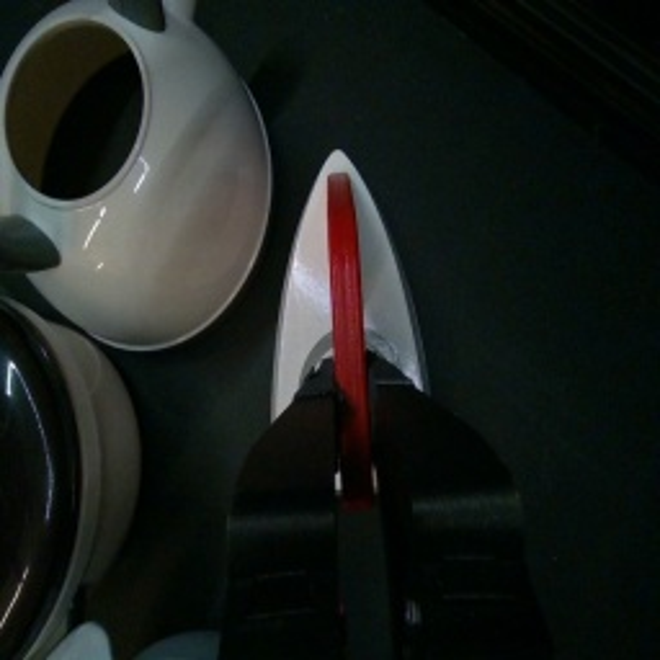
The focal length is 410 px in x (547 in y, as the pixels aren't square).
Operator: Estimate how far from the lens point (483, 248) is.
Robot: 19.5 cm
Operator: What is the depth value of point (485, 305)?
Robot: 19.2 cm
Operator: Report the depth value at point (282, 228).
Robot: 20.3 cm
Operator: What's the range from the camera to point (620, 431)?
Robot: 18.2 cm
